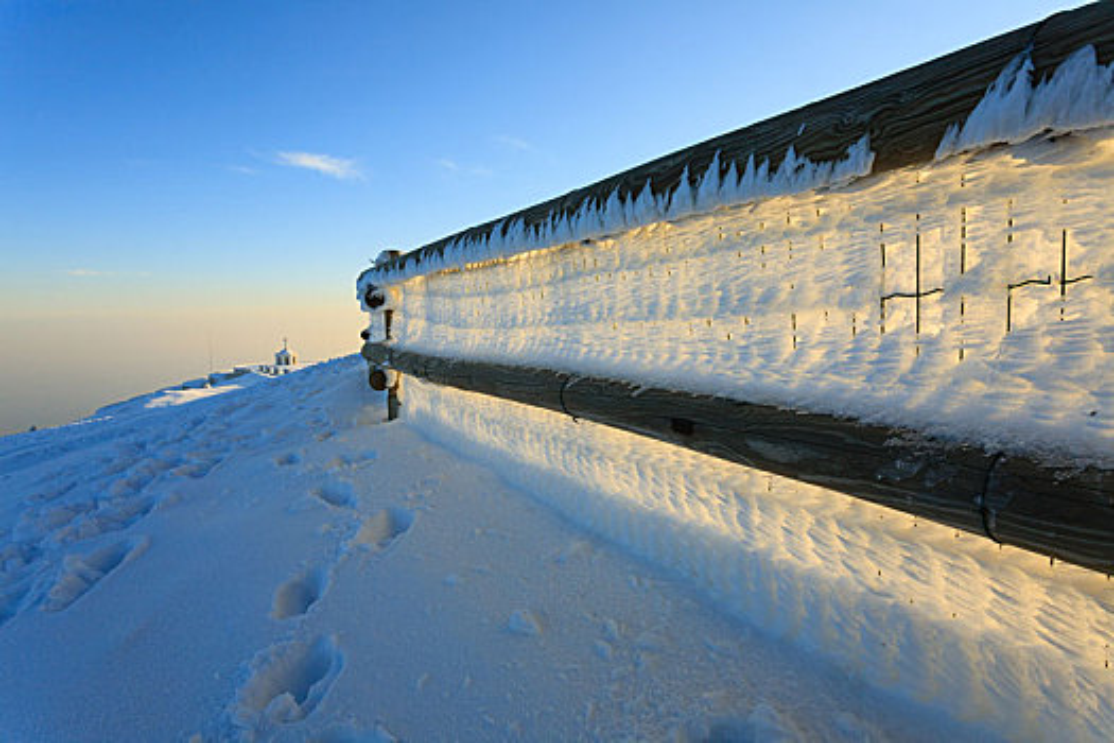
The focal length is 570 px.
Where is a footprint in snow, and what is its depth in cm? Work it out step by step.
Location: (287, 682)
Edges: (236, 720), (336, 646)
Apparent size = sqrt((336 - 236)**2 + (720 - 646)**2) = 124 px
True size ~ 30.0 cm
Distance from the camera = focal length * true size / apparent size = 570 * 30.0 / 124 = 137.9 cm
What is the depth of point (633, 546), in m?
1.751
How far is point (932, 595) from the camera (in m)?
1.171
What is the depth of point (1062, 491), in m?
0.877
